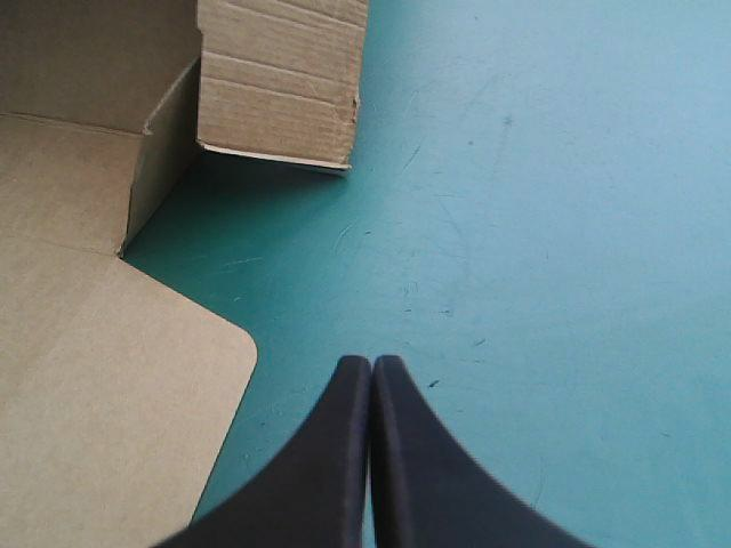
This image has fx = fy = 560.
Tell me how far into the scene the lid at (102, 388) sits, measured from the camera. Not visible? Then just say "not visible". 26.2 centimetres.
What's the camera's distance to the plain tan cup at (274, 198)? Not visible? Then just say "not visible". not visible
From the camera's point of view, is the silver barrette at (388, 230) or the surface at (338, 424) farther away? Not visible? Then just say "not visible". not visible
